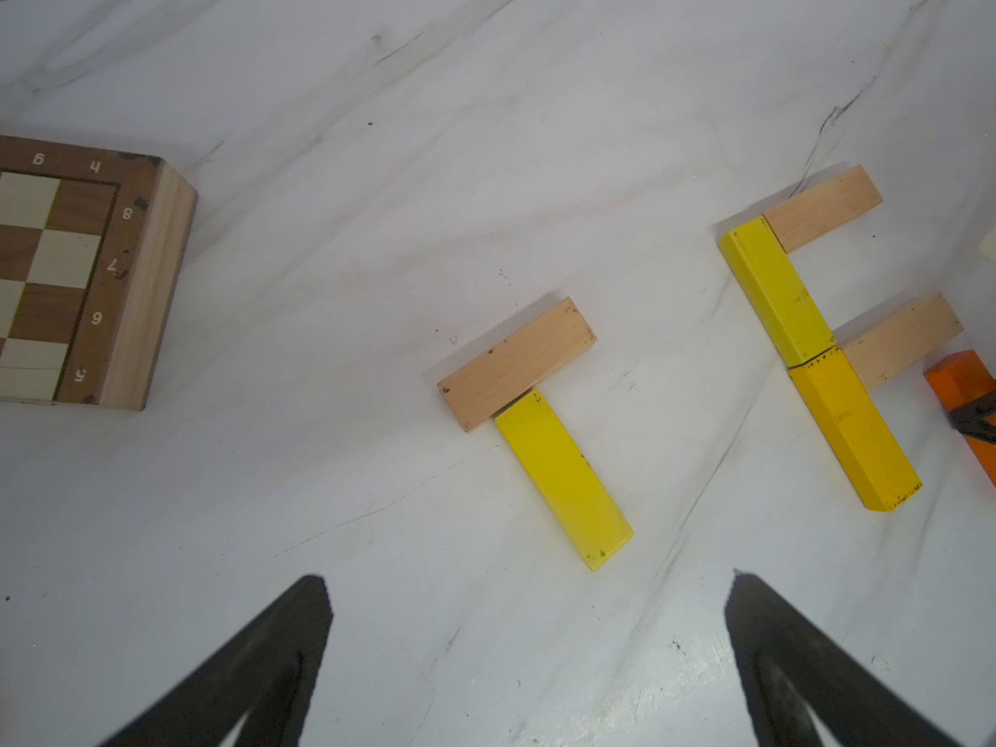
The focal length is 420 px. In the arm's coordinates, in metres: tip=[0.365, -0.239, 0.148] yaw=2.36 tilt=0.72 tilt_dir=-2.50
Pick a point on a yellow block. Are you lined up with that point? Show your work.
Yellow block: at (563, 478)
Going straight down, the gripper lands at: (500, 529)
Offset right in the image ≈ 0.032 m
Offset up in the image ≈ 0.025 m
Image right, in the arm's axes = (cos(yaw), sin(yaw)) = (cos(2.36), sin(2.36)) = (-0.710, 0.704)
Image up, in the arm's axes = (-sin(yaw), cos(yaw)) = (-0.704, -0.710)
Move = offset right * image right + offset up * image up = 0.032 * (-0.710, 0.704) + 0.025 * (-0.704, -0.710) = (-0.040, 0.005) m
Target = tip + move = (0.365, -0.239) + (-0.040, 0.005) = (0.325, -0.234) m
Length of the move = sqrt((-0.040)^2 + 0.005^2) = 0.040 m
Lined up (within 0.02 m)? 0.040 >= 0.02, so no
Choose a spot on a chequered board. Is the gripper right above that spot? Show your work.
Chequered board: at (35, 271)
Going straight down, the gripper lands at: (500, 529)
Offset right in the image ≈ -0.221 m
Offset up in the image ≈ 0.115 m
Image right, in the arm's axes = (cos(yaw), sin(yaw)) = (cos(2.36), sin(2.36)) = (-0.710, 0.704)
Image up, in the arm's axes = (-sin(yaw), cos(yaw)) = (-0.704, -0.710)
Move = offset right * image right + offset up * image up = -0.221 * (-0.710, 0.704) + 0.115 * (-0.704, -0.710) = (0.076, -0.237) m
Target = tip + move = (0.365, -0.239) + (0.076, -0.237) = (0.441, -0.476) m
Length of the move = sqrt(0.076^2 + (-0.237)^2) = 0.249 m
Lined up (within 0.02 m)? 0.249 >= 0.02, so no
